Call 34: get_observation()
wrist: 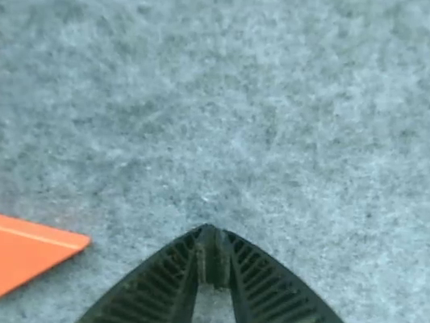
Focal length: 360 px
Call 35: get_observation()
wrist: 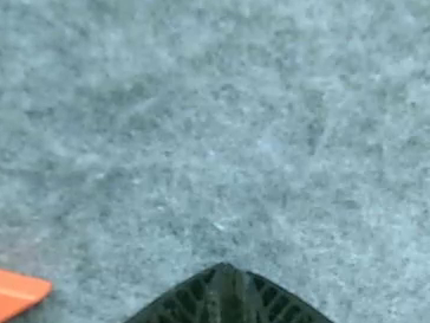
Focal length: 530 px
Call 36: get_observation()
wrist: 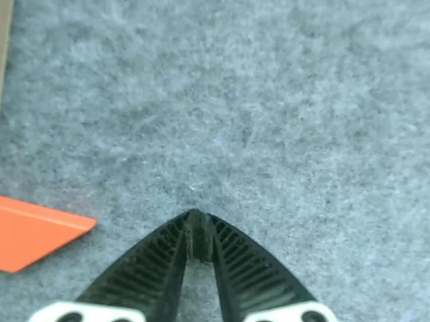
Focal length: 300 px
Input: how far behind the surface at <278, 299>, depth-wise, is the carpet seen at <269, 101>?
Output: 0.030m
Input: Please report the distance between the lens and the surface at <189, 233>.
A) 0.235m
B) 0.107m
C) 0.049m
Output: B
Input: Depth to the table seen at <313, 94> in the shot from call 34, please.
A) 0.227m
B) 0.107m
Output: B
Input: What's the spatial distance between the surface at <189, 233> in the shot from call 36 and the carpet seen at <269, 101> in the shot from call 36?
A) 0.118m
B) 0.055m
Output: B
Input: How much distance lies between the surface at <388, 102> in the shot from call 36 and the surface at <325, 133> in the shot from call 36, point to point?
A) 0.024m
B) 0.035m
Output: A
